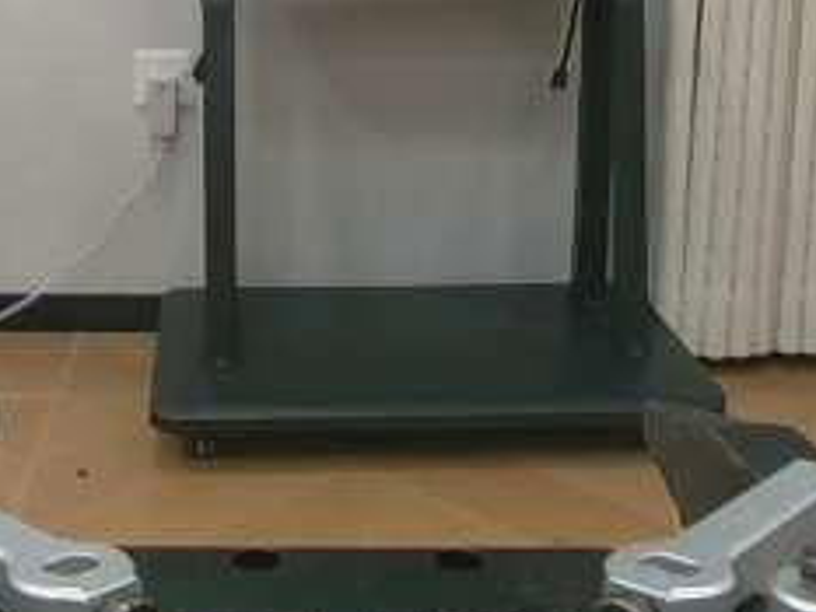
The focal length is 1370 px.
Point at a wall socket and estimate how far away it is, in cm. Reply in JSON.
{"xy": [159, 68], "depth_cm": 201.2}
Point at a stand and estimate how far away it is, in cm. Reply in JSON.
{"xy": [418, 358], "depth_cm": 179.8}
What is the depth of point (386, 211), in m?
2.066
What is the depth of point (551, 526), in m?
1.543
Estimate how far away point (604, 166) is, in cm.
192.6
